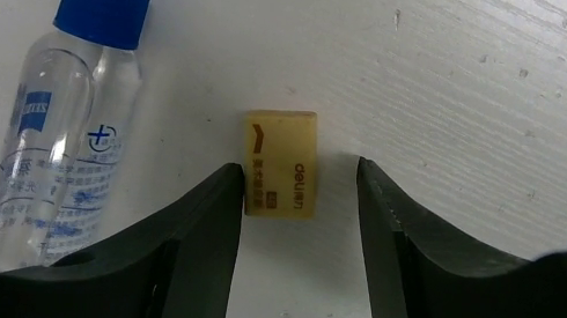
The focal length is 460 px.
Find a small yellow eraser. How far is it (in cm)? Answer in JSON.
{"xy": [280, 163], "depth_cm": 13.9}
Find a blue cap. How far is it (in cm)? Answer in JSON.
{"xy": [102, 10], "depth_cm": 13.1}
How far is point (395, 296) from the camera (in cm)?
8.4
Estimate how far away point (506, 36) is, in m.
0.141
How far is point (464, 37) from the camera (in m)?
0.142
